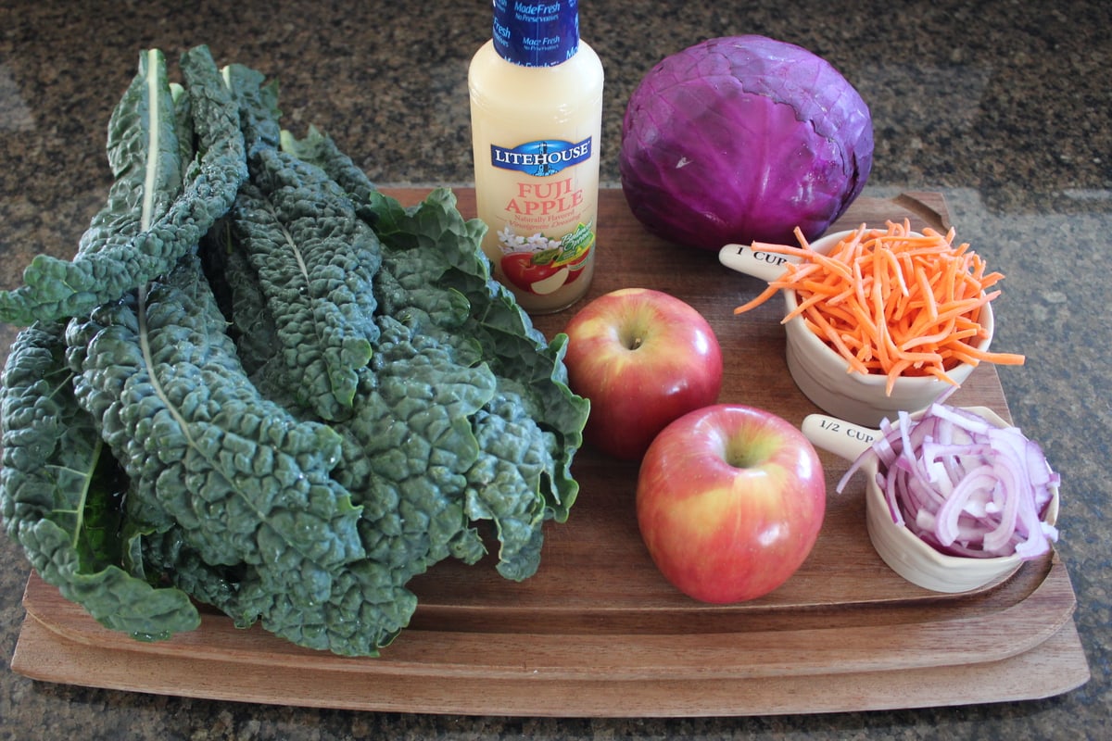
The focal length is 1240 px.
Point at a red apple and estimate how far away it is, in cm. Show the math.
Location: (730, 502)
Opposite edges: (706, 600), (752, 408)
Size in pixels = sqrt((752 - 706)^2 + (600 - 408)^2) = 197 px
Actual size ≈ 7.9 cm
Depth = focal length * actual size / size in pixels = 1240 * 7.9 / 197 = 49.7 cm
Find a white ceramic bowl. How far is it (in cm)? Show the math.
Location: (903, 538)
Opposite edges: (802, 424), (988, 584)
Size in pixels = sqrt((988 - 802)^2 + (584 - 424)^2) = 245 px
Actual size ≈ 10.3 cm
Depth = focal length * actual size / size in pixels = 1240 * 10.3 / 245 = 52.1 cm
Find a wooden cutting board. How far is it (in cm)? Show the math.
Location: (618, 585)
Opposite edges: (11, 663), (1055, 555)
Size in pixels = sqrt((1055 - 11)^2 + (663 - 555)^2) = 1050 px
Actual size ≈ 43.7 cm
Depth = focal length * actual size / size in pixels = 1240 * 43.7 / 1050 = 51.6 cm
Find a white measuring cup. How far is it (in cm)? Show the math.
Location: (829, 363)
Opposite edges: (718, 255), (918, 410)
Size in pixels = sqrt((918 - 718)^2 + (410 - 255)^2) = 253 px
Actual size ≈ 11.9 cm
Depth = focal length * actual size / size in pixels = 1240 * 11.9 / 253 = 58.3 cm
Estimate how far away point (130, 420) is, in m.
0.473
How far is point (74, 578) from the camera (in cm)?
45.8
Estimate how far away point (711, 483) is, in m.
0.490
